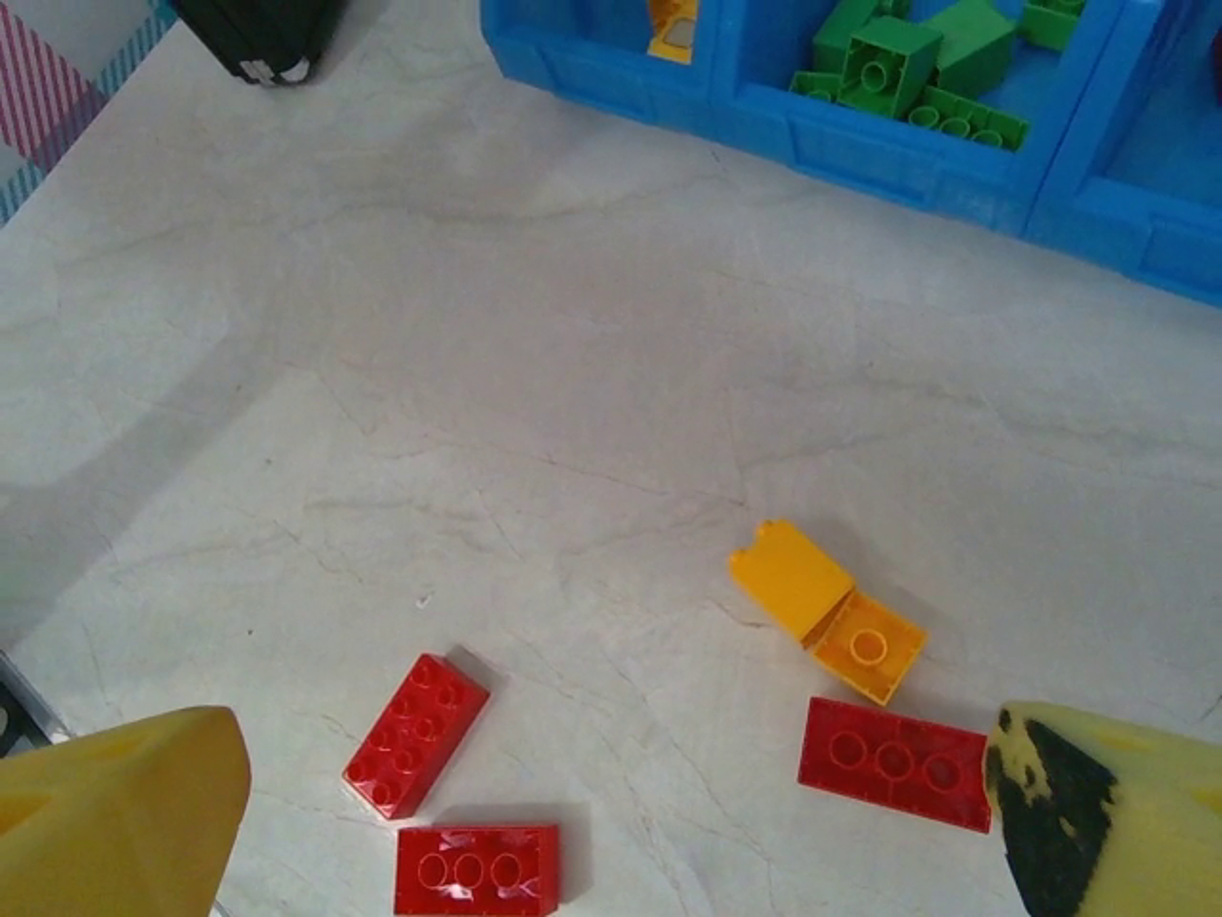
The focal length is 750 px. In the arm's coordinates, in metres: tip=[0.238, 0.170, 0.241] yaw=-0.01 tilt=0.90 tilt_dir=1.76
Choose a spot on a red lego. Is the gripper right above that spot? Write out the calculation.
Red lego: pixel (871, 755)
Spot straight below the gripper: (756, 774)
Gap right in the image ≈ 0.043 m
Gap up in the image ≈ 0.004 m
Image right, in the arm's axes = (cos(yaw), sin(yaw)) = (cos(-0.01), sin(-0.01)) = (1.000, -0.010)
Image up, in the arm's axes = (-sin(yaw), cos(yaw)) = (0.010, 1.000)
Move = gap right × image right + gap up × image up = 0.043 × (1.000, -0.010) + 0.004 × (0.010, 1.000) = (0.043, 0.004) m
New position = tip + move = (0.238, 0.170) + (0.043, 0.004) = (0.281, 0.174) m
Length of the move = √(0.043² + 0.004²) = 0.043 m
Lined up (within 0.02 m)? 0.043 ≥ 0.02, so no
